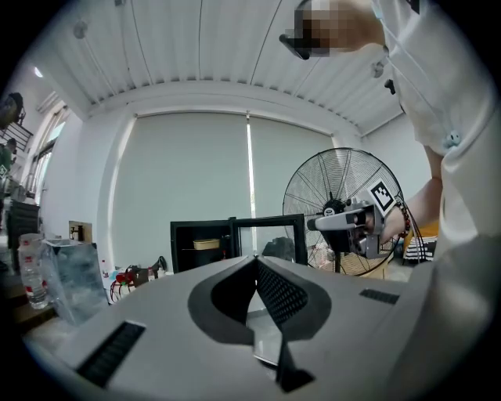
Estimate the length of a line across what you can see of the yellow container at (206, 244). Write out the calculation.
True size ≈ 15.6 cm
Opposite edges: (193, 245), (219, 243)
Size in pixels = √((219 - 193)² + (245 - 243)²) = 26 px
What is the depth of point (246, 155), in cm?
141.5
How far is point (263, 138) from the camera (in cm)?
151.4
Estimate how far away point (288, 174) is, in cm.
151.6
